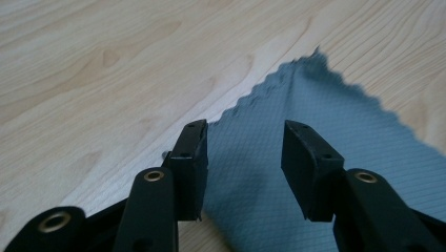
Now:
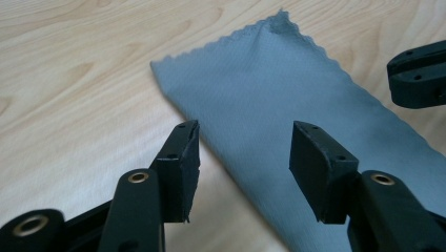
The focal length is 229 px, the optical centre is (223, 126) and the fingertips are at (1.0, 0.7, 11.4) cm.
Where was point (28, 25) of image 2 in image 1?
[27, 101]
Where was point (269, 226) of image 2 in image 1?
out of view
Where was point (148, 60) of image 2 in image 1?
[166, 141]
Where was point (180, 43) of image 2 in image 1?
[203, 112]
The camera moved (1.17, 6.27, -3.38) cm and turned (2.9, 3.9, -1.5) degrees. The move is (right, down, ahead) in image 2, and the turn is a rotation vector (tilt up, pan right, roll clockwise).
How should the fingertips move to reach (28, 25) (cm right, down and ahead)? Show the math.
Match in image 1: (27, 101)
Lens distortion: small
Corrected for the turn = (27, 101) rotated by (-2.9, -3.9, 1.5) degrees = (0, 106)
Disparity in y = 106 − 25 = 81 px
Pixels from centre = 106 − 126 = -20 px
Depth = (focal length × move down − pixels from centre × move ahead) ÷ disparity = (229 × 6.27 − (-20) × (-3.38)) ÷ 81 = (1435.83 − 67.6) ÷ 81 = 1368.23 ÷ 81 = 16.9 cm
Right of the camera = (x − centre x) × depth ÷ focal length = (28 − 223) × 16.9 ÷ 229 = -14.4 cm
Down from the camera = (y − centre y) × depth ÷ focal length = (25 − 126) × 16.9 ÷ 229 = -7.5 cm
From the fingertips = (right, down, depth) − fingertips = (-14.4, -7.5, 16.9) − (1.0, 0.7, 11.4) = (-15.4, -8.2, 5.5) cm
Between the fingers? no
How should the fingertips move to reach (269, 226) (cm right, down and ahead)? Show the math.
Match in image 1: out of view, so can't triangulate
Depth ≈ 12.2 cm
Right of the camera = (x − centre x) × depth ÷ focal length = (269 − 223) × 12.2 ÷ 229 = 2.5 cm
Down from the camera = (y − centre y) × depth ÷ focal length = (226 − 126) × 12.2 ÷ 229 = 5.3 cm
From the fingertips = (right, down, depth) − fingertips = (2.5, 5.3, 12.2) − (1.0, 0.7, 11.4) = (1.5, 4.6, 0.8) cm
Between the fingers? no
